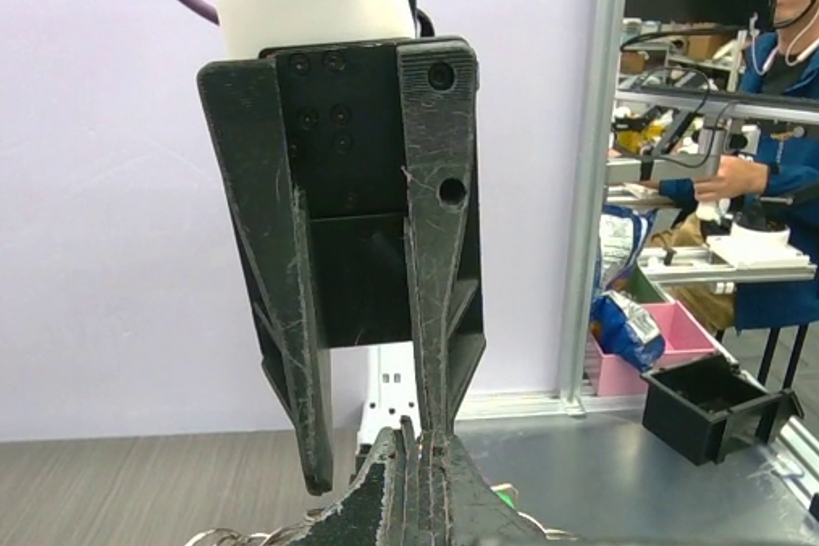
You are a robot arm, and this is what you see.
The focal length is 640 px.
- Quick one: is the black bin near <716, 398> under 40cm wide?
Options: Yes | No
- Yes
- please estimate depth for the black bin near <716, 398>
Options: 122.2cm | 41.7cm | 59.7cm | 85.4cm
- 85.4cm
